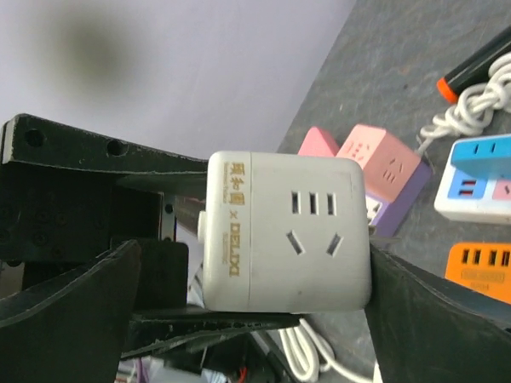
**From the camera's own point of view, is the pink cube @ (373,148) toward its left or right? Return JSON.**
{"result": "right"}

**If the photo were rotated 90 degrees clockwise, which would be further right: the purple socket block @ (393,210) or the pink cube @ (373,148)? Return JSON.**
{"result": "the pink cube"}

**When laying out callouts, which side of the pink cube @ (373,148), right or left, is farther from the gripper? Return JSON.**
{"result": "right"}

